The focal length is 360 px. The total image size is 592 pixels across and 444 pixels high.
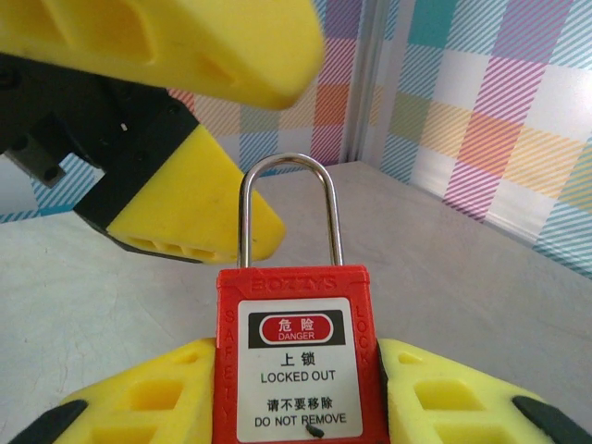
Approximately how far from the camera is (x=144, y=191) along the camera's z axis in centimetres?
13.8

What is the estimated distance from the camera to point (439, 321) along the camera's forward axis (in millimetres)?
406

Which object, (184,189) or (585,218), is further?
(585,218)

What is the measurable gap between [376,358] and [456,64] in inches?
26.63

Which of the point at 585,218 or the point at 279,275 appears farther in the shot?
the point at 585,218

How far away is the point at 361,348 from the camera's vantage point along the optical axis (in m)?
0.083

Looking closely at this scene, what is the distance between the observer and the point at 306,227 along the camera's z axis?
563mm

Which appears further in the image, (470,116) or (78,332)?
(470,116)

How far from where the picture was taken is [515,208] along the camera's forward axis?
0.586 metres

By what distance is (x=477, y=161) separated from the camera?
62.4 centimetres

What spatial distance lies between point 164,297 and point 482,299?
1.249ft

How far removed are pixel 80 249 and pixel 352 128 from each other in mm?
607

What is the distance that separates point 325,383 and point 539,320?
45.0 cm

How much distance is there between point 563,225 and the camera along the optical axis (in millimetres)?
532

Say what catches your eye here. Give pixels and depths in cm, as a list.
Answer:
- red padlock [296,361]: 8.1 cm

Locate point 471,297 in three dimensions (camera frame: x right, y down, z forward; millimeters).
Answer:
(222, 92, 446)

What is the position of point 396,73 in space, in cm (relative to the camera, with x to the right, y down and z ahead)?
(21.1, -30.2, 73.1)

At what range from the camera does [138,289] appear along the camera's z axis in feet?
1.351
